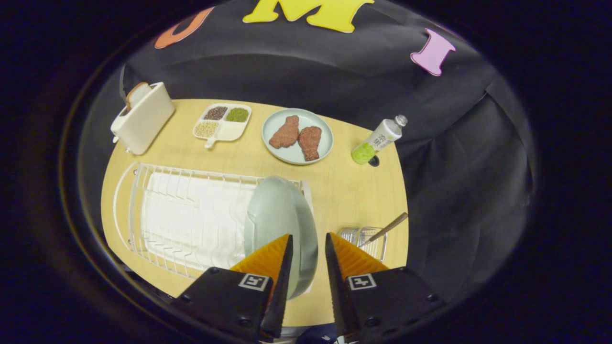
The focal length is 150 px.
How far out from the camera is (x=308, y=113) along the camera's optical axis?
459 mm

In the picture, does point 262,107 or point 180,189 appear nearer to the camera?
point 180,189

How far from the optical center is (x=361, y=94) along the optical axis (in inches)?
19.36

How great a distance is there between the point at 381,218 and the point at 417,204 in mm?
520

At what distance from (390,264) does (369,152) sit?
15.92 inches

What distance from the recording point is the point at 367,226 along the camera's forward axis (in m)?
0.39

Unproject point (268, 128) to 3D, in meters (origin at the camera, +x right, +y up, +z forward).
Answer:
(-0.122, 0.161, 0.419)

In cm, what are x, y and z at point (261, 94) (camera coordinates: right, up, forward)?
(-18.6, 36.0, 49.0)

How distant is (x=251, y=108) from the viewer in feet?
1.48

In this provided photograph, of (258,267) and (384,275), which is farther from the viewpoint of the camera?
(258,267)

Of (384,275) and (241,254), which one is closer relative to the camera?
(384,275)

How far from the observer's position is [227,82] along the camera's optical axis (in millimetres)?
405

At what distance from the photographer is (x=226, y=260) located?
0.24m

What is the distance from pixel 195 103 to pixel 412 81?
841 mm

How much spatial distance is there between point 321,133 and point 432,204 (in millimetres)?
727

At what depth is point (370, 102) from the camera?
20.53 inches

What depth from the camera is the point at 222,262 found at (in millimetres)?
237

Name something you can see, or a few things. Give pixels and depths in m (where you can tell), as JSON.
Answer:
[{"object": "spoon", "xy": [389, 227], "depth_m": 0.252}, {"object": "dish rack", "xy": [181, 215]}, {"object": "upright plate", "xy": [279, 215]}, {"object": "basket", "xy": [366, 235], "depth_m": 0.314}]
